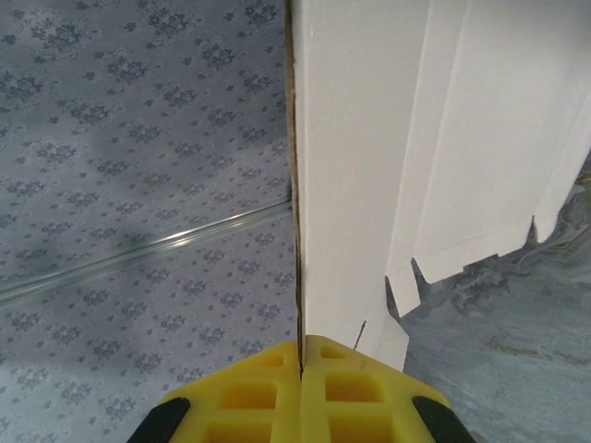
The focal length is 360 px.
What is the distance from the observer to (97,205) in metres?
0.666

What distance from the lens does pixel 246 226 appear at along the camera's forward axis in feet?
2.964

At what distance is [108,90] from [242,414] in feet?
1.820

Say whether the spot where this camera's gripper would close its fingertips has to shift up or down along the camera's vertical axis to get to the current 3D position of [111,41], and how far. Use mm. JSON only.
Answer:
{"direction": "up", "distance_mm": 265}

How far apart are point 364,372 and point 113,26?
1.693 feet

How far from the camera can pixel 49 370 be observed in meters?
0.675

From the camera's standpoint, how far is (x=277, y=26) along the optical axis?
53.7 cm

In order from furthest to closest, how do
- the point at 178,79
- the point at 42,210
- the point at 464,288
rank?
the point at 42,210, the point at 178,79, the point at 464,288

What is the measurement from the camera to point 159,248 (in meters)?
0.832

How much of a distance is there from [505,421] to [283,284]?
1.614 ft

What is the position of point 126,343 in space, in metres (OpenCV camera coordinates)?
(-0.341, 0.245, 0.719)

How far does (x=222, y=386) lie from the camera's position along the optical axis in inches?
2.74

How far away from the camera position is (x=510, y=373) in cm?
42.7

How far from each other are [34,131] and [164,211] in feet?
0.983

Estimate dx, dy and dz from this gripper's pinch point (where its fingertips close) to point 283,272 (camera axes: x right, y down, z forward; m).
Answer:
(-0.033, 0.084, 0.756)

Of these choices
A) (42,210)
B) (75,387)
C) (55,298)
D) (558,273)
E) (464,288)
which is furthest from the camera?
(55,298)

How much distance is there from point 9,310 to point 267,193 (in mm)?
591

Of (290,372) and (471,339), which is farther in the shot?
(471,339)

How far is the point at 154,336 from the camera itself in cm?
73.4

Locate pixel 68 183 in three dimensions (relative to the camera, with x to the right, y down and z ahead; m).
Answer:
(-0.380, -0.065, 0.596)

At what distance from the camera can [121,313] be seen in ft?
2.458

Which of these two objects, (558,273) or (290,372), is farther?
(558,273)

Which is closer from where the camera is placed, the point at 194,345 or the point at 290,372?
the point at 290,372

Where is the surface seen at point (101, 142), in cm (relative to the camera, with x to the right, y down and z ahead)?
(-30.8, -12.5, 56.3)

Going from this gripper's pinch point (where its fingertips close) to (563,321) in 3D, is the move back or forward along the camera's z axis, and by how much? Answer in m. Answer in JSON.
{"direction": "forward", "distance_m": 0.251}

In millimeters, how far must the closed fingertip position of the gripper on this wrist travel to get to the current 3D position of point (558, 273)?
344

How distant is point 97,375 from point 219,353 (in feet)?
0.754
